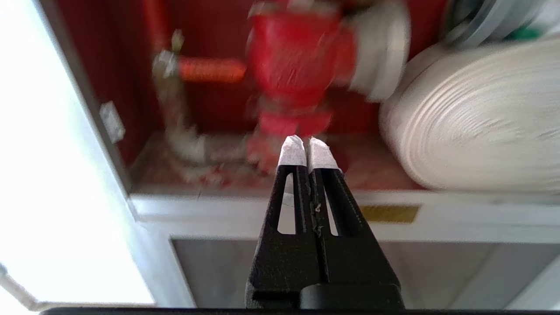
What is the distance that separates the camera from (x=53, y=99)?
0.870 ft

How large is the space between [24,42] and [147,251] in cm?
30.1

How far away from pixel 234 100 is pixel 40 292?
42.45 inches

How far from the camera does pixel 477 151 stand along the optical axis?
346mm

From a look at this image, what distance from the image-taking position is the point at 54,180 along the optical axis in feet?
2.094

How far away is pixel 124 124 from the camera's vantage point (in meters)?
0.372

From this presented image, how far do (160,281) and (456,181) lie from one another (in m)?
0.472

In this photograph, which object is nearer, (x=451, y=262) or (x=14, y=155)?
(x=451, y=262)

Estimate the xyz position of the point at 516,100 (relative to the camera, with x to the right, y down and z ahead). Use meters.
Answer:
(0.253, -0.062, 0.311)

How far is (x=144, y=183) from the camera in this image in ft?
1.225

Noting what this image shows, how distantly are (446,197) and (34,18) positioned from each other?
44.4 centimetres

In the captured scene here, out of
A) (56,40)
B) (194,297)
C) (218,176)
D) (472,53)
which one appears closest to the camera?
(56,40)

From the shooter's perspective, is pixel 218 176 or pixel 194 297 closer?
pixel 218 176

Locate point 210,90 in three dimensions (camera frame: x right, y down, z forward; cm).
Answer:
(-11.0, -10.1, 43.0)

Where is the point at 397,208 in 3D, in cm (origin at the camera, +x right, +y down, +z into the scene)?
(14.2, 6.3, 35.8)

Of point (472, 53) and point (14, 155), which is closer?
point (472, 53)

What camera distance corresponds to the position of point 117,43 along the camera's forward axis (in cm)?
34.8

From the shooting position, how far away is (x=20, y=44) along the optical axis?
0.233m

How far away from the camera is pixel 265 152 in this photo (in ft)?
1.242

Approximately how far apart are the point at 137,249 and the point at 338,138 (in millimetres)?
353

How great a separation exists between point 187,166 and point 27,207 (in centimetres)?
57.5

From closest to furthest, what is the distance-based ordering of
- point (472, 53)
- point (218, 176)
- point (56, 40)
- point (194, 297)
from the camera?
point (56, 40) → point (472, 53) → point (218, 176) → point (194, 297)

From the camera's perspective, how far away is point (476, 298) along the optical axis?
19.65 inches
